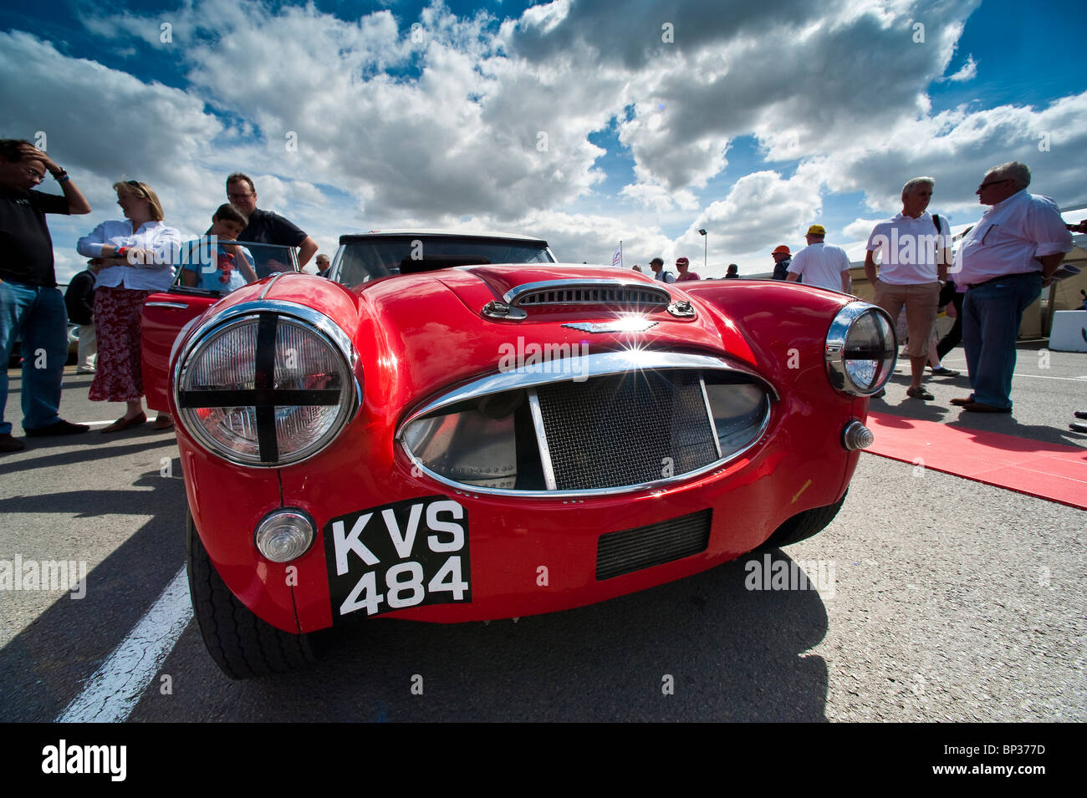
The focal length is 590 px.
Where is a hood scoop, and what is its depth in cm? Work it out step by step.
Location: (591, 294)
Opposite edges: (504, 294), (670, 297)
Size in pixels = sqrt((670 - 504)**2 + (297 - 294)**2) = 166 px
Real size ~ 43.0 cm
Depth = focal length * real size / size in pixels = 590 * 43.0 / 166 = 152.8 cm
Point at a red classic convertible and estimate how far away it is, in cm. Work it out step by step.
Location: (492, 432)
Opposite edges: (181, 465), (883, 383)
Size in pixels = sqrt((883 - 181)**2 + (465 - 383)**2) = 707 px
Real size ~ 150.9 cm
Depth = focal length * real size / size in pixels = 590 * 150.9 / 707 = 125.9 cm
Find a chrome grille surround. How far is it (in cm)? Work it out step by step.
Location: (620, 439)
Opposite edges: (399, 439), (768, 409)
Size in pixels = sqrt((768 - 399)**2 + (439 - 409)**2) = 370 px
Real size ~ 82.9 cm
Depth = focal length * real size / size in pixels = 590 * 82.9 / 370 = 132.2 cm
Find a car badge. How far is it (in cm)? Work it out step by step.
Location: (614, 325)
Opposite edges: (563, 326), (656, 322)
Size in pixels = sqrt((656 - 563)**2 + (326 - 322)**2) = 93 px
Real size ~ 22.8 cm
Depth = focal length * real size / size in pixels = 590 * 22.8 / 93 = 144.6 cm
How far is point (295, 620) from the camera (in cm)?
112.2
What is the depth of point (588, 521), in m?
1.185
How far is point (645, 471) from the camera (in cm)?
129.6
